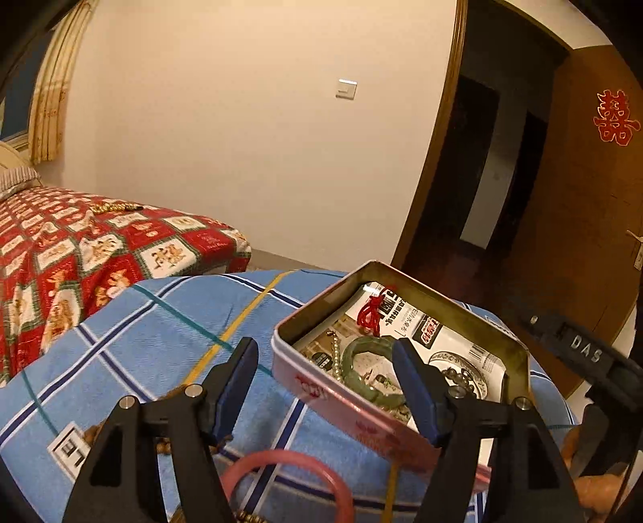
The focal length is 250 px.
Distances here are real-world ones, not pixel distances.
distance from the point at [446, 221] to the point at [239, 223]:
2.3 meters
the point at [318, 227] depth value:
1.3 meters
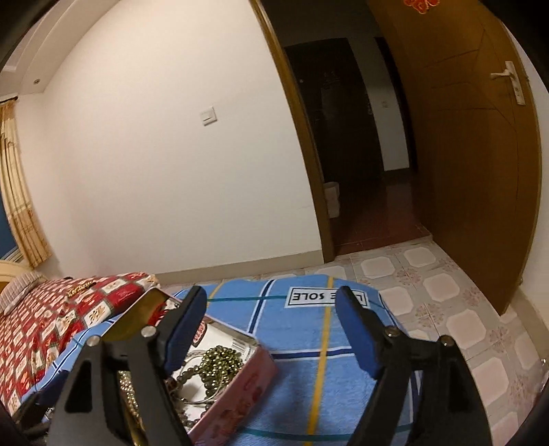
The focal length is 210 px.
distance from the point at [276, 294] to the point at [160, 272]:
1.6 meters
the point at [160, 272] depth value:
1.5 meters
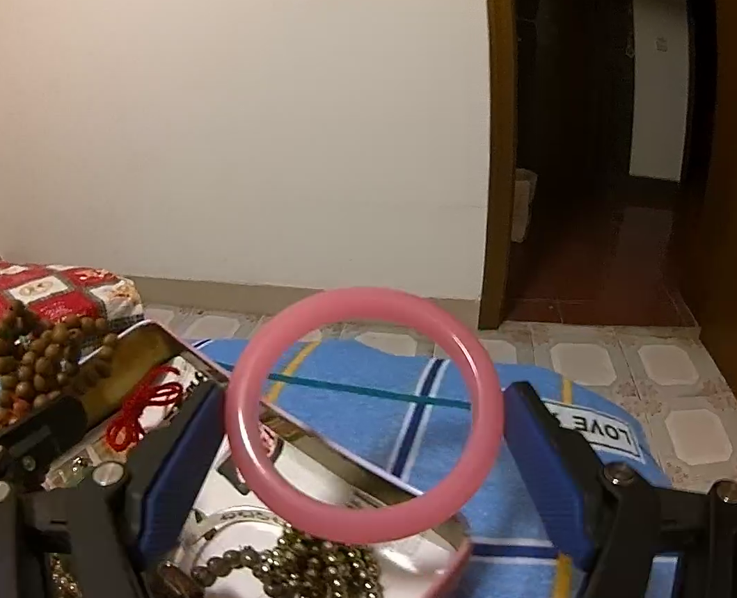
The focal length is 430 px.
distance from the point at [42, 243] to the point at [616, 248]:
2.6 meters
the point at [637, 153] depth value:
2.3 meters
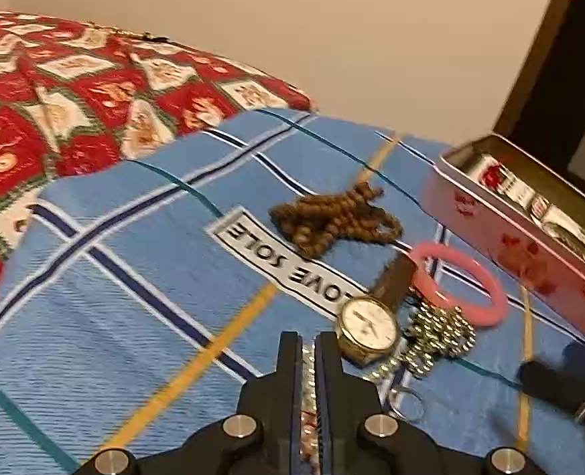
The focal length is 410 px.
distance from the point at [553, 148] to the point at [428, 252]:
3.0 meters
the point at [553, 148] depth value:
2.6 meters
